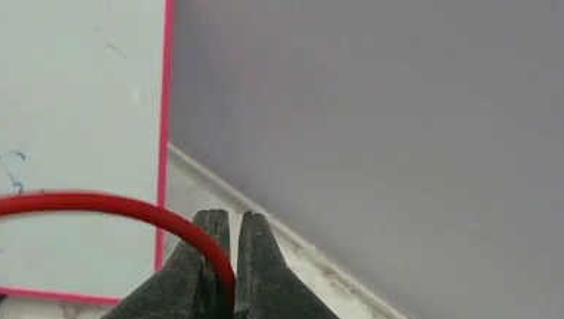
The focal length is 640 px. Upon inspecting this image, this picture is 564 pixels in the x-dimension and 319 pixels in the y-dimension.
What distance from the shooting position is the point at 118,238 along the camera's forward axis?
1.752 feet

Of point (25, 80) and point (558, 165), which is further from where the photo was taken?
point (25, 80)

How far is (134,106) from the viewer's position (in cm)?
52.3

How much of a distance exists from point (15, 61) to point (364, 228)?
32.8 cm

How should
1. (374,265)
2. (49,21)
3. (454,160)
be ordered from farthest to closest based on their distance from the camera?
(374,265) → (49,21) → (454,160)

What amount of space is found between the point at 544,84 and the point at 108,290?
1.237ft

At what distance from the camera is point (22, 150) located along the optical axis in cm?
53.5

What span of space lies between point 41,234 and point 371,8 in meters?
0.335

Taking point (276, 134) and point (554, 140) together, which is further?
point (276, 134)

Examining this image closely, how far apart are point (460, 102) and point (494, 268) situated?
0.140m

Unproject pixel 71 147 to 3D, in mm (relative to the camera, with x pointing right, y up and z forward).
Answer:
(-177, 10, 531)

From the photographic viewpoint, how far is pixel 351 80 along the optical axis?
0.456 m

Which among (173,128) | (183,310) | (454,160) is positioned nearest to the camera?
(183,310)

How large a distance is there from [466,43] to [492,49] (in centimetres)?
1.6

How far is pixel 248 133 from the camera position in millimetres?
594

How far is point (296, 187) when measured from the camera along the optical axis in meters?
0.589

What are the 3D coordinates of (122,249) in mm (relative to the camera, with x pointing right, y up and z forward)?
(-134, -75, 534)

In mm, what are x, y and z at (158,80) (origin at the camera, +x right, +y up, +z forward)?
(-102, 65, 519)

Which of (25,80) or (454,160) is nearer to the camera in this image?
(454,160)

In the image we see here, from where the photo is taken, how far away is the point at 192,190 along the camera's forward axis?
668 mm

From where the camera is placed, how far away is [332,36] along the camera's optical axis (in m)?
0.444

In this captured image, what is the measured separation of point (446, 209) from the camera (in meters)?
0.467

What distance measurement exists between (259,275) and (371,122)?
376mm
